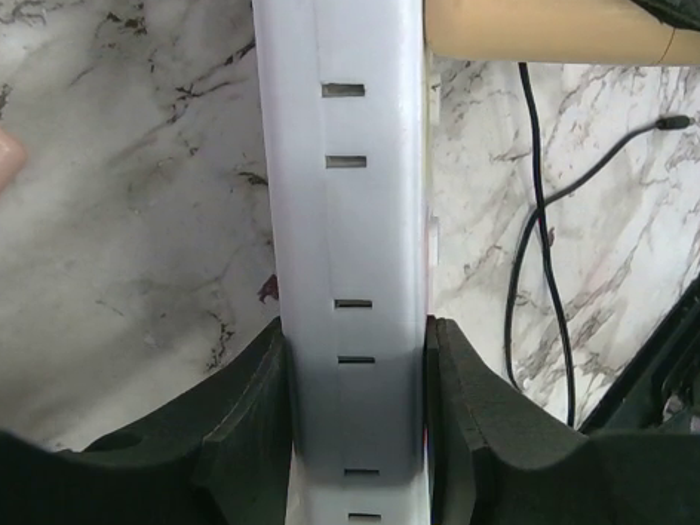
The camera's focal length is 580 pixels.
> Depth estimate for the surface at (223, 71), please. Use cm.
15.6 centimetres or so.
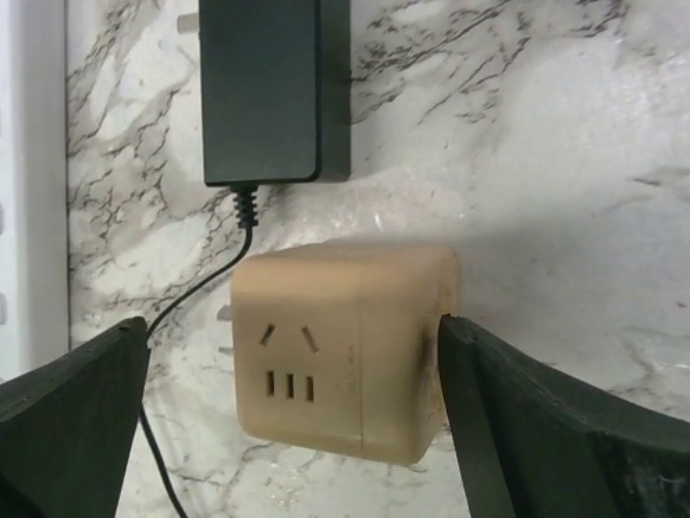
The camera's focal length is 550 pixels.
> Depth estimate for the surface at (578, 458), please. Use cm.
7.4 centimetres or so.
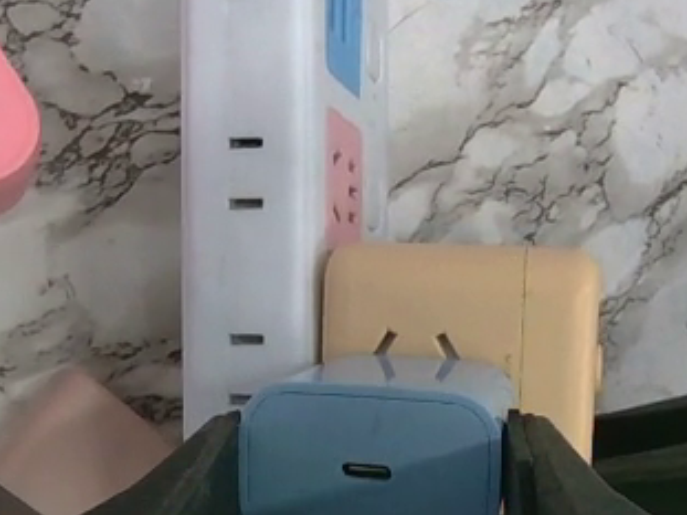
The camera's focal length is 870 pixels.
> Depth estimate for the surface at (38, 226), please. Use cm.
23.3 centimetres or so.
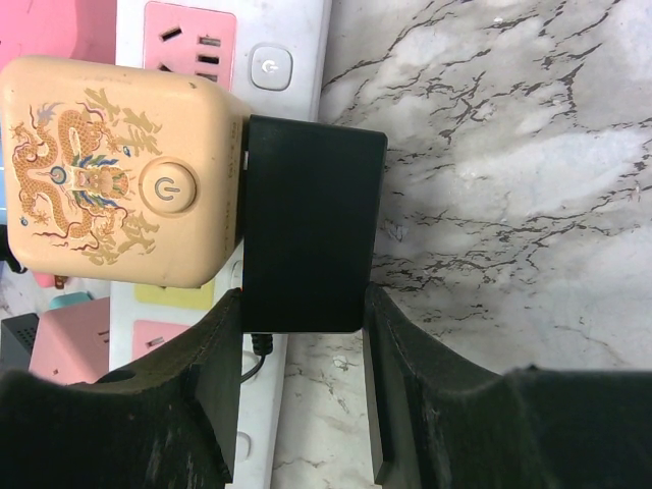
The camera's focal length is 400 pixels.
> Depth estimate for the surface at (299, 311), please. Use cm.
14.2 centimetres or so.
